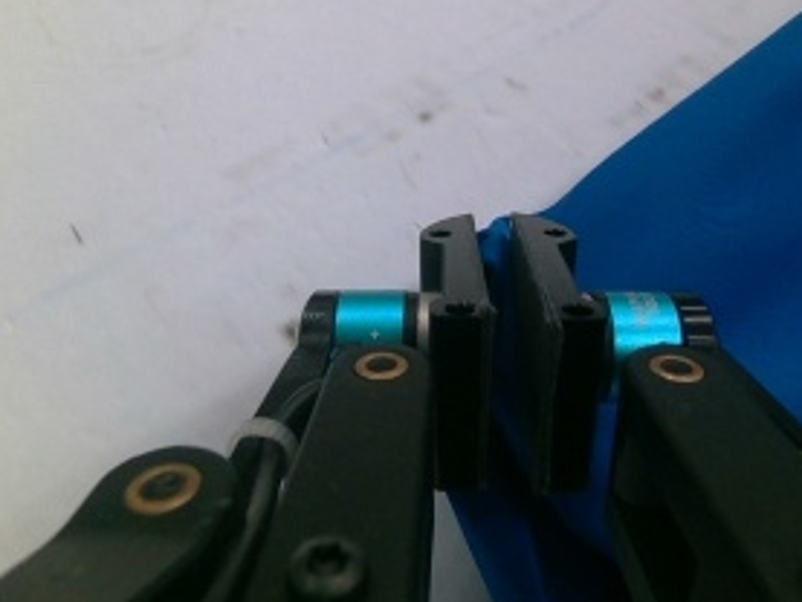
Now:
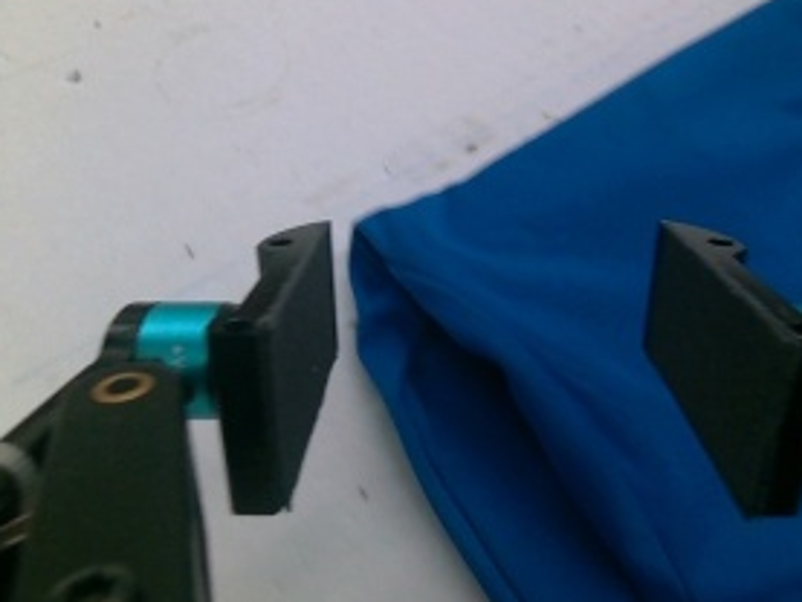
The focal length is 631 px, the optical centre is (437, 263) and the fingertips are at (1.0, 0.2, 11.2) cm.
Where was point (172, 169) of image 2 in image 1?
[55, 128]
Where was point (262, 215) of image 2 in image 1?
[171, 191]
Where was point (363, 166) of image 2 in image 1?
[296, 133]
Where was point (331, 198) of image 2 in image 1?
[258, 171]
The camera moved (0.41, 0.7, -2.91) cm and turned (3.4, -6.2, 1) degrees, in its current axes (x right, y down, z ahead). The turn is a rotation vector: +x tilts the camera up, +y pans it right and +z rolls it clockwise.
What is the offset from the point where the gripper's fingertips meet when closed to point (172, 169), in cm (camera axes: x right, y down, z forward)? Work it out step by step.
Match in image 1: (55, 128)
Lens distortion: small
Without the rotation = (55, 128) rotated by (-3.4, 6.2, -1) degrees = (144, 179)
Parallax in x = 144 − 172 = -28 px
Pixels from centre = 144 − 437 = -293 px
Depth = (focal length × move right − pixels from centre × move ahead) / parallax = (631 × 0.41 − (-293) × (-2.91)) / (-28) = (258.71 − 852.63) / (-28) = -593.92 / (-28) = 21.2 cm
Right of the camera = (x − centre x) × depth / focal length = (172 − 437) × 21.2 / 631 = -8.9 cm
Down from the camera = (y − centre y) × depth / focal length = (169 − 263) × 21.2 / 631 = -3.2 cm
Offset = (right, down, depth) − fingertips = (-8.9, -3.2, 21.2) − (1.0, 0.2, 11.2) = (-9.9, -3.4, 10.0) cm
Between the fingers? no
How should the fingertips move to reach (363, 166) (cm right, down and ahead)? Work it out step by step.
Match in image 1: (296, 133)
Lens distortion: small
Without the rotation = (296, 133) rotated by (-3.4, 6.2, -1) degrees = (365, 175)
Parallax in y = 175 − 166 = 9 px, too small to triangulate
Depth ≈ 20.8 cm
Right of the camera = (x − centre x) × depth / focal length = (363 − 437) × 20.8 / 631 = -2.4 cm
Down from the camera = (y − centre y) × depth / focal length = (166 − 263) × 20.8 / 631 = -3.2 cm
Offset = (right, down, depth) − fingertips = (-2.4, -3.2, 20.8) − (1.0, 0.2, 11.2) = (-3.4, -3.4, 9.6) cm
Between the fingers? no
